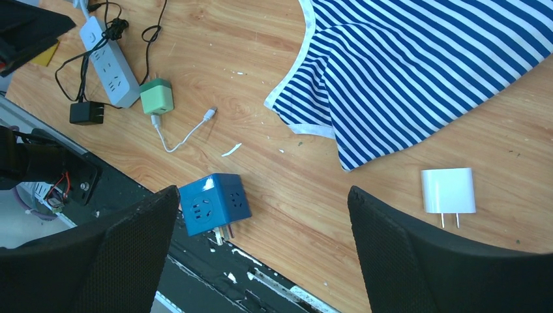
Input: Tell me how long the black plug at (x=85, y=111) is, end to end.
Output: 5.4 centimetres
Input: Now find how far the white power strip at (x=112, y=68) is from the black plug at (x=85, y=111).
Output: 8.8 centimetres
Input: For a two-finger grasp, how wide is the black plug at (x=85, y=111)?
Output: 3.8 centimetres
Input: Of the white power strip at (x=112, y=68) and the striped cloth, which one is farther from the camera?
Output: The white power strip
